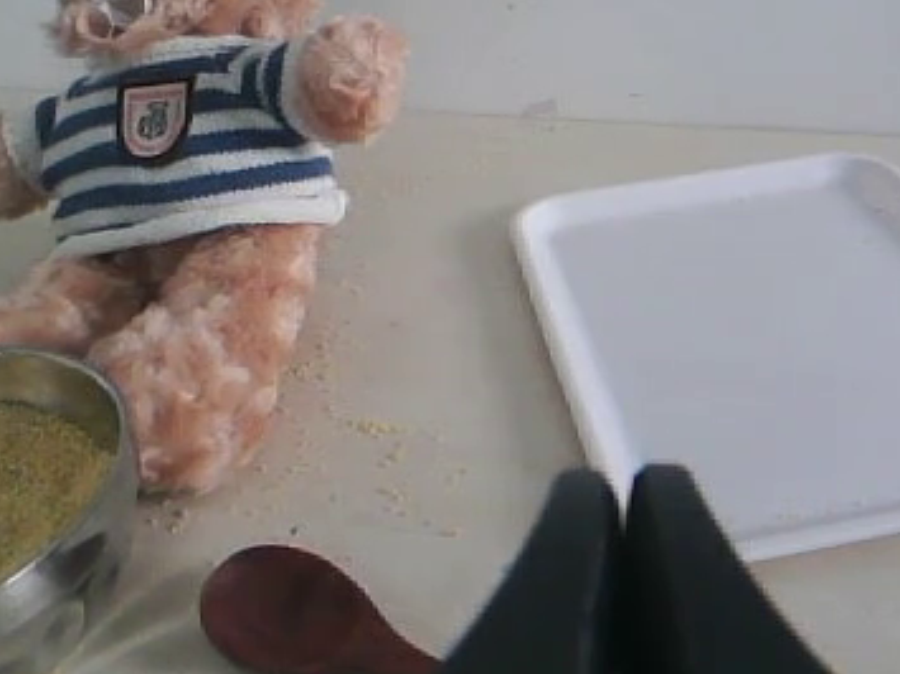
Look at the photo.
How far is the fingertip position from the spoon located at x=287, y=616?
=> 28.7 cm
